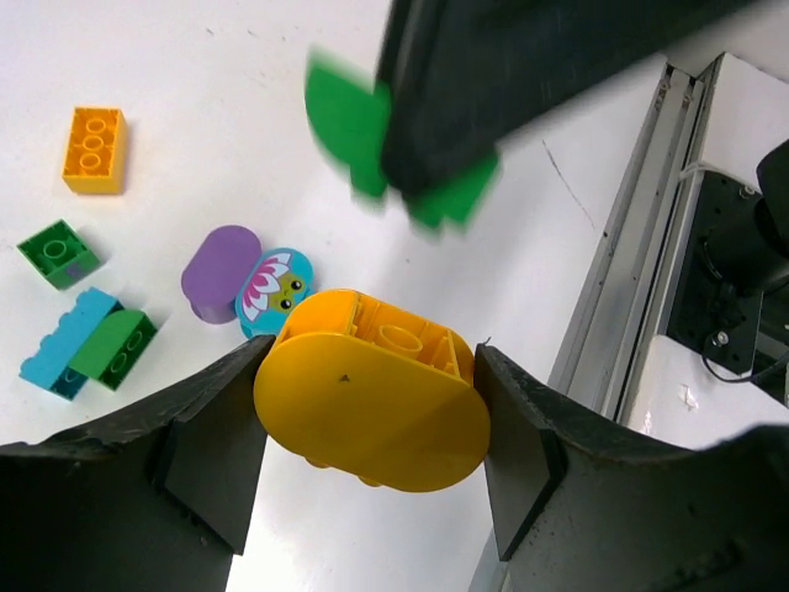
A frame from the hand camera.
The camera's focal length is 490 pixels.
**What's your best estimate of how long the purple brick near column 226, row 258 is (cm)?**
6.6 cm.

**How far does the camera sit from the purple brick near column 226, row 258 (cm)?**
31.9 cm.

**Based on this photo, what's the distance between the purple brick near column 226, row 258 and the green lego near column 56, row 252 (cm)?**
11.4 cm.

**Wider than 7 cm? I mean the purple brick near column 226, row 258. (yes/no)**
No.

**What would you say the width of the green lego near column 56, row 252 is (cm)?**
3.3 cm.

